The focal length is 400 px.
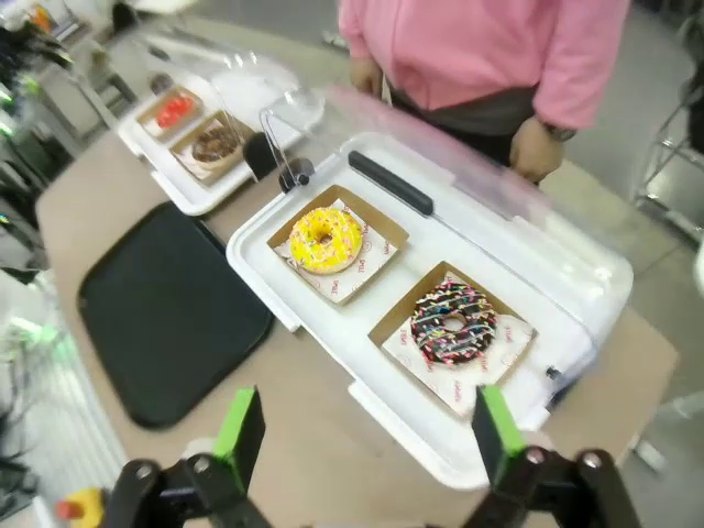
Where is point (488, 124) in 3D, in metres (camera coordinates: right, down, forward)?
(0.228, -0.247, 0.607)

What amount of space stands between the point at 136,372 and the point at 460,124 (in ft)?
2.134

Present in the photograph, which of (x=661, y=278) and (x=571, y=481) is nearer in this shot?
(x=571, y=481)

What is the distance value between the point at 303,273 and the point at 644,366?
447mm

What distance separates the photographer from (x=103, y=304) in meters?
0.571

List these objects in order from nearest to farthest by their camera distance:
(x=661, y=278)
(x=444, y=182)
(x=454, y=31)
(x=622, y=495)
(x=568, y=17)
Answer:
(x=622, y=495)
(x=444, y=182)
(x=568, y=17)
(x=454, y=31)
(x=661, y=278)

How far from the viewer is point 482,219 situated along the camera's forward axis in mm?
300

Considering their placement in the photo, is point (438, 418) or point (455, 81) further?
point (455, 81)

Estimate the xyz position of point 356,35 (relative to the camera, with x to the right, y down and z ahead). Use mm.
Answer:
(9, -477, 703)

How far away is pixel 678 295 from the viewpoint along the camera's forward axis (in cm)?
112.6

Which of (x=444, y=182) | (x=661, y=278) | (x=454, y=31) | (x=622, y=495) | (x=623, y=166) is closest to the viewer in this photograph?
(x=622, y=495)

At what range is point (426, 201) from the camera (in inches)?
11.75

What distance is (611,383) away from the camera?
0.374 metres

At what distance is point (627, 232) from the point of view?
4.229 feet

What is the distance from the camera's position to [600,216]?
134.4 cm

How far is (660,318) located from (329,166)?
129.4cm

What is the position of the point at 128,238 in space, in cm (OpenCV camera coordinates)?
(-39.5, -6.0, 62.1)

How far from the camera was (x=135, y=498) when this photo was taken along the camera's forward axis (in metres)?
0.072

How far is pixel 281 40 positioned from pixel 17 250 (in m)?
2.280

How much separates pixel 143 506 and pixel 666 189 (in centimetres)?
194.1

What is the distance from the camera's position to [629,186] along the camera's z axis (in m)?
1.377

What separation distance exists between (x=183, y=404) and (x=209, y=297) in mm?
154

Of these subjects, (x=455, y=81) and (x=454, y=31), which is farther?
(x=455, y=81)
